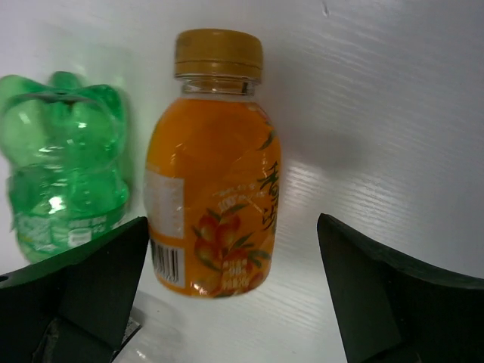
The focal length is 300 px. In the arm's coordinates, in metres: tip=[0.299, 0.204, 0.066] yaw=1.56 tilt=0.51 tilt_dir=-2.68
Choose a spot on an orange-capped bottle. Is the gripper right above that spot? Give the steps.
Orange-capped bottle: pixel (215, 166)
Where the gripper would land: (233, 222)
Error right in the image ~ -0.002 m
Error up in the image ~ 0.035 m
Image right, in the arm's axes = (cos(yaw), sin(yaw)) = (cos(1.56), sin(1.56)) = (0.011, 1.000)
Image up, in the arm's axes = (-sin(yaw), cos(yaw)) = (-1.000, 0.011)
Move = error right * image right + error up * image up = -0.002 * (0.011, 1.000) + 0.035 * (-1.000, 0.011) = (-0.035, -0.002) m
Goal = tip + move = (0.299, 0.204) + (-0.035, -0.002) = (0.264, 0.202) m
Length of the move = sqrt((-0.035)**2 + (-0.002)**2) = 0.035 m
Lined up (within 0.02 m)? 0.035 >= 0.02, so no
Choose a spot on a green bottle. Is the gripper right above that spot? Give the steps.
Green bottle: pixel (64, 159)
Where the gripper would land: (233, 222)
Error right in the image ~ -0.082 m
Error up in the image ~ 0.031 m
Image right, in the arm's axes = (cos(yaw), sin(yaw)) = (cos(1.56), sin(1.56)) = (0.011, 1.000)
Image up, in the arm's axes = (-sin(yaw), cos(yaw)) = (-1.000, 0.011)
Move = error right * image right + error up * image up = -0.082 * (0.011, 1.000) + 0.031 * (-1.000, 0.011) = (-0.032, -0.082) m
Goal = tip + move = (0.299, 0.204) + (-0.032, -0.082) = (0.267, 0.122) m
Length of the move = sqrt((-0.032)**2 + (-0.082)**2) = 0.088 m
Lined up (within 0.02 m)? 0.088 >= 0.02, so no
